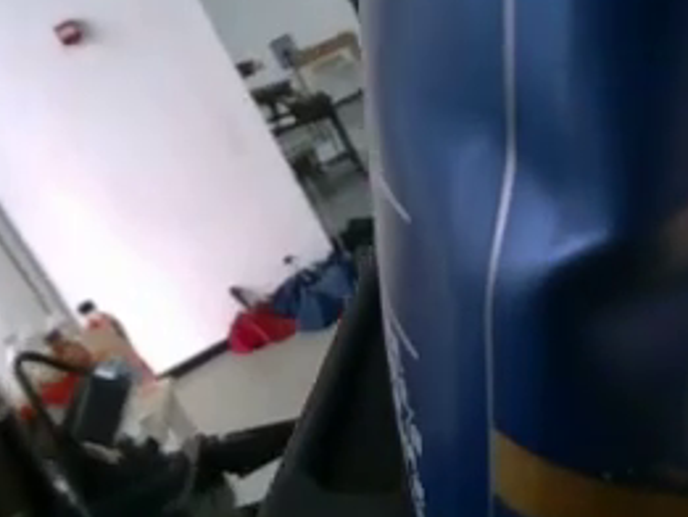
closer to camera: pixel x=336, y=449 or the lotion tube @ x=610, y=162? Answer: The lotion tube @ x=610, y=162 is closer to the camera.
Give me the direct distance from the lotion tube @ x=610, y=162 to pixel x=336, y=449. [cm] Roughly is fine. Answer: It comes to 5 cm.
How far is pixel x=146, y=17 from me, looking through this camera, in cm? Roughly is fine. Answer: 270 cm, roughly.
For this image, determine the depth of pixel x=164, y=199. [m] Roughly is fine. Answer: The camera is 2.94 m from pixel x=164, y=199.
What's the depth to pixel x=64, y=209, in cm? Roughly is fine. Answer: The camera is 283 cm from pixel x=64, y=209.
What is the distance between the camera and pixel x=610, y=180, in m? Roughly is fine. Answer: Somewhere near 0.05 m.
